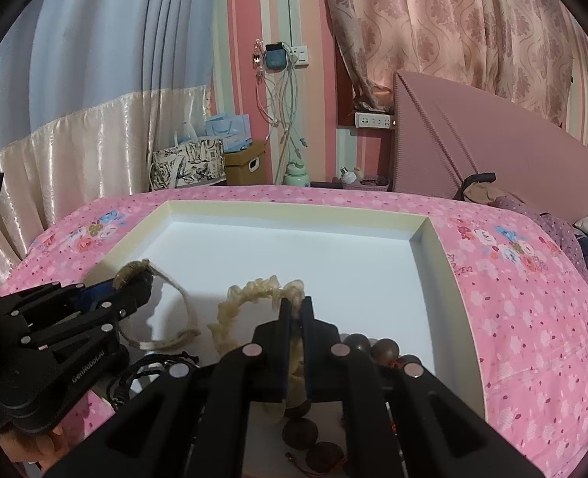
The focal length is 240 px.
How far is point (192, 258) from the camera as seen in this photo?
0.795ft

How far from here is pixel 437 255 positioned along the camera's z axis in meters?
0.190

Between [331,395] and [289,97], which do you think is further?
[289,97]

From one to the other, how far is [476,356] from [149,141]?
824mm

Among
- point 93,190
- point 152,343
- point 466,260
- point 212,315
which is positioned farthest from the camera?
point 93,190

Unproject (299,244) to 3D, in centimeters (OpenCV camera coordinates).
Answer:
(0.6, 0.6, 25.2)

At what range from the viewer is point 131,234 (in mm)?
233

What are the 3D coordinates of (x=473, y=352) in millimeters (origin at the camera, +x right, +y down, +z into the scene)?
(110, 69, 103)

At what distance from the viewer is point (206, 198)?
35.9 cm

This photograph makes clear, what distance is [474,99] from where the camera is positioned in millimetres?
639

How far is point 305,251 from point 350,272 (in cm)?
5.1

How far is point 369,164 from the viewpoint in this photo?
97.2cm

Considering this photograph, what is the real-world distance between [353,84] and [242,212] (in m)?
0.819

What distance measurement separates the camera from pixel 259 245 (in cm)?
25.6

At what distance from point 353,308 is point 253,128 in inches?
38.51

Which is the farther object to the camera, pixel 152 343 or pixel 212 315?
pixel 212 315

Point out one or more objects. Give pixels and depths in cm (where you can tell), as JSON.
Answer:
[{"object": "cream bead bracelet", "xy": [251, 297]}, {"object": "wall socket", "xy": [300, 55], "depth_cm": 74.1}, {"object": "black cord bracelet", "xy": [146, 371]}, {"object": "pink headboard", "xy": [486, 142], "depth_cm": 68.8}]

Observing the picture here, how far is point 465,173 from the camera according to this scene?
0.760 metres
